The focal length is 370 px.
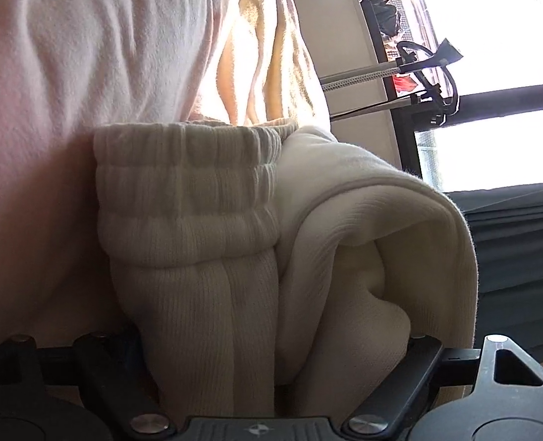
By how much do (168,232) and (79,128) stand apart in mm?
45

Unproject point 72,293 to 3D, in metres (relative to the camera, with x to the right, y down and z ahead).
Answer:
(-0.065, 0.024, 0.108)

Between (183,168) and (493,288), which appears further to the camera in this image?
(493,288)

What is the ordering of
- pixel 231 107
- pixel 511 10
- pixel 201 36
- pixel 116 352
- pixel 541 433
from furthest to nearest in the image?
1. pixel 511 10
2. pixel 231 107
3. pixel 201 36
4. pixel 116 352
5. pixel 541 433

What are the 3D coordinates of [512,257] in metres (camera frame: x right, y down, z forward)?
(1.270, 0.190, 1.653)

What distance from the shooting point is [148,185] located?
9.3 centimetres

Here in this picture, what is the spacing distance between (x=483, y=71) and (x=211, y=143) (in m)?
2.009

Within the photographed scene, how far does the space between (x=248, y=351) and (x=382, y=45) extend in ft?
5.773

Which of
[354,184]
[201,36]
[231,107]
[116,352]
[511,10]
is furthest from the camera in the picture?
[511,10]

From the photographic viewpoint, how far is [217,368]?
98 mm

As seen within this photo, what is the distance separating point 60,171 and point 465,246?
0.128 m

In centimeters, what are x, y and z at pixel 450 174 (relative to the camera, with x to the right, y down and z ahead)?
(94.9, -24.5, 180.2)

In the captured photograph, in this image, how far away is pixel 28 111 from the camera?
0.080 metres

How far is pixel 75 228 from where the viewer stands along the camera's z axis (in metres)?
0.106

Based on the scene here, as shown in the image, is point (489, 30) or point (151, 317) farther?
point (489, 30)

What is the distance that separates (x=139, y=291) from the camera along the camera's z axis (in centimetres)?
9.5

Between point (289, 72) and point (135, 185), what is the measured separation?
33.8 cm

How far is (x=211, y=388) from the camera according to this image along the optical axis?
98 millimetres

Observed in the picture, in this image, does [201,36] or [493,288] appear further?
[493,288]

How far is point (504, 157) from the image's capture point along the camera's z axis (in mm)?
1690

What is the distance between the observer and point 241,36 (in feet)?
0.940

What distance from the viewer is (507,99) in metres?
1.560

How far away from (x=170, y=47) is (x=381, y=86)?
1.646 m
